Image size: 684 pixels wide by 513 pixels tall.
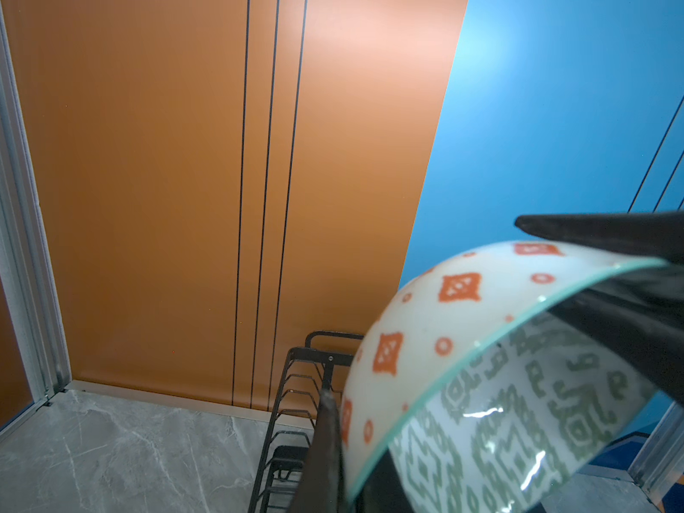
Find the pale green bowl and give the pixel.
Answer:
(482, 377)

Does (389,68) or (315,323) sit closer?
(389,68)

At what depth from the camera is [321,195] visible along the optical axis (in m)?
0.45

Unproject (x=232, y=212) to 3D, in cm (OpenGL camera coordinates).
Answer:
(-17.4, 6.6, -46.4)

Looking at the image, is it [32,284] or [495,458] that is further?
[32,284]

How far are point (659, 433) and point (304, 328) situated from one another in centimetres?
73.3

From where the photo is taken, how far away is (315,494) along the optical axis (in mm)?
60

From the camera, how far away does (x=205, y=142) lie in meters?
0.43

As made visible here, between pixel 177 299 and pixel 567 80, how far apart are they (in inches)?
26.93

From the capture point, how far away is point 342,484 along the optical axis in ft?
0.21

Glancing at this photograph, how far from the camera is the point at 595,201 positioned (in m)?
0.43

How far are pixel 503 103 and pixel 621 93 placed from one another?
0.517ft

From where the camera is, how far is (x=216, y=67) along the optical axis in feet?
1.30

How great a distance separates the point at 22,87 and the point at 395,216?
22.14 inches

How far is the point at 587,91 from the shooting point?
38.1 centimetres

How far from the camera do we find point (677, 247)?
0.06 m

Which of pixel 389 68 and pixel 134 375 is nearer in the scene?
pixel 389 68

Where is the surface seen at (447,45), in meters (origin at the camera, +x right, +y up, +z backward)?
(0.140, 0.261, -0.372)
